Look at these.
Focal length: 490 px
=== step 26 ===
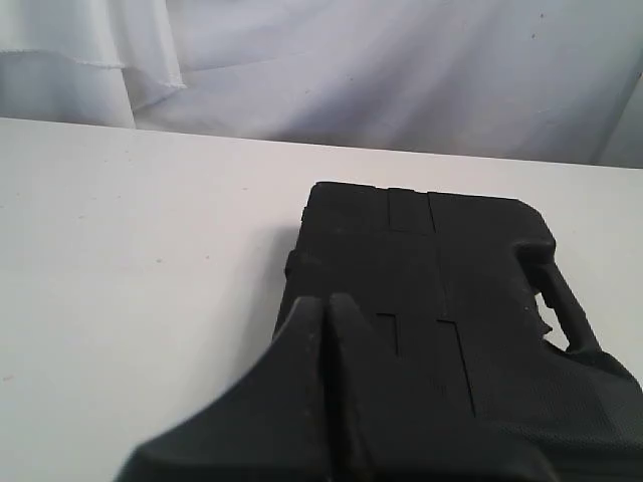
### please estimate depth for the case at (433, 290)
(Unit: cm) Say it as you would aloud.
thirty-three centimetres

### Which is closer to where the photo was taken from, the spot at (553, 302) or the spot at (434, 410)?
the spot at (434, 410)

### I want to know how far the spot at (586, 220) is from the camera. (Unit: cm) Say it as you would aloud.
fifty-five centimetres

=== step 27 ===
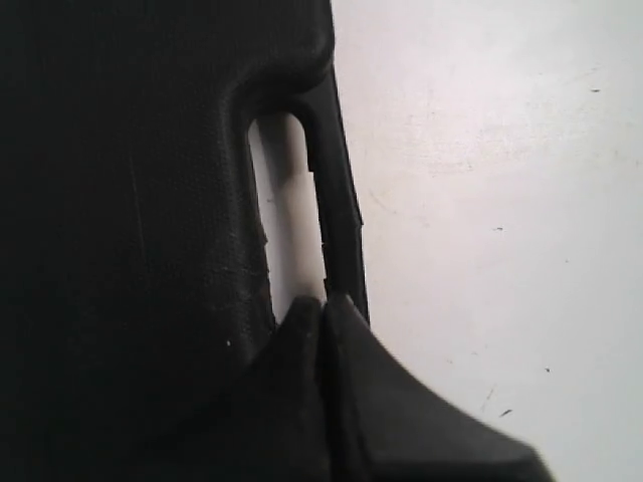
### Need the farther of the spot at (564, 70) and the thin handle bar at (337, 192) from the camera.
the spot at (564, 70)

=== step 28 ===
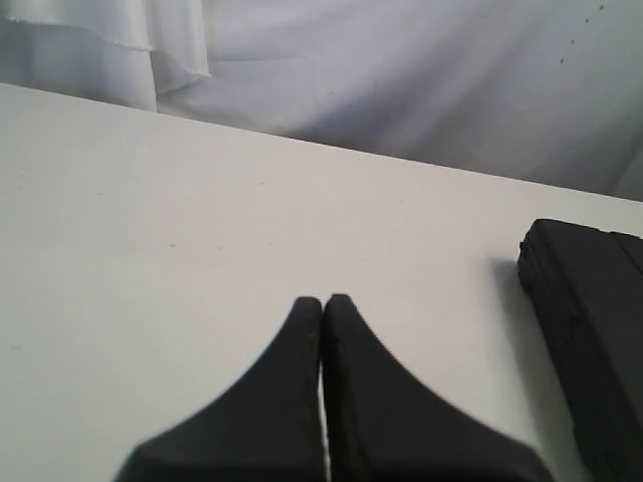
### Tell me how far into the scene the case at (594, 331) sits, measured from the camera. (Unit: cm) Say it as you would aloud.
thirty-four centimetres

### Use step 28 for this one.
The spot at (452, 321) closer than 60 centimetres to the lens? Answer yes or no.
yes

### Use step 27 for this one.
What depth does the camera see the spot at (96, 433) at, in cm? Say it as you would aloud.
sixteen centimetres

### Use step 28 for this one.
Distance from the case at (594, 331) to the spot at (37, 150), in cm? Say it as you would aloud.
fifty-seven centimetres

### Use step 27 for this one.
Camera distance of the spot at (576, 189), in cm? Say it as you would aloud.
twenty-five centimetres

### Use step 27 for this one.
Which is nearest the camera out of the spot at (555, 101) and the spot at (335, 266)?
the spot at (335, 266)

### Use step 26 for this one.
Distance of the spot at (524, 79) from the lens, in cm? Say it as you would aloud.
eighty-two centimetres

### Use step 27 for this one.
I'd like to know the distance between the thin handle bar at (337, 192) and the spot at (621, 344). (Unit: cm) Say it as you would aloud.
eighteen centimetres

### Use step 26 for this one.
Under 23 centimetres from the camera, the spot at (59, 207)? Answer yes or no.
no

